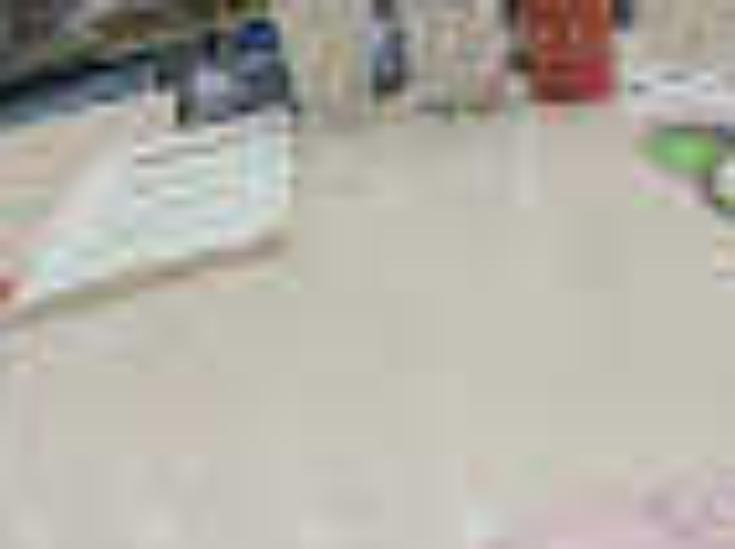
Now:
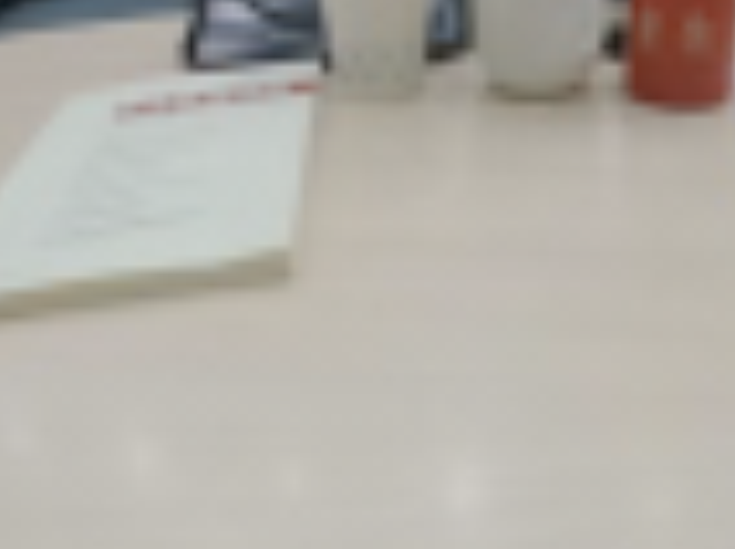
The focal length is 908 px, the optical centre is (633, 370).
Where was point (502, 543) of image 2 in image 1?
[447, 368]
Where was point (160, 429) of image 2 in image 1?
[210, 346]
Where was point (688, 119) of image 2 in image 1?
[582, 108]
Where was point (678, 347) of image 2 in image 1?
[567, 249]
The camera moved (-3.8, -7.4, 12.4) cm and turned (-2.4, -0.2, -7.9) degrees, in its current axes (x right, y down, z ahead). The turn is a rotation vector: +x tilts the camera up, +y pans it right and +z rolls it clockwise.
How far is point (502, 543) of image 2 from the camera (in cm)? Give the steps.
In image 1: (447, 368)
Lens distortion: small
With the camera's turn undone = (447, 368) rotated by (2.4, 0.2, 7.9) degrees = (455, 305)
Parallax in y = 305 − 543 = -238 px
Pixels from centre = 305 − 370 = -65 px
Depth = (focal length × move down − pixels from centre × move ahead) / parallax = (908 × (-7.4) − (-65) × 12.4) / (-238) = (-6719.2 − (-806)) / (-238) = -5913.2 / (-238) = 24.8 cm
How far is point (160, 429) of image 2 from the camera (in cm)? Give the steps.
In image 1: (210, 346)
Lens distortion: too large to triangulate
Depth ≈ 26.9 cm
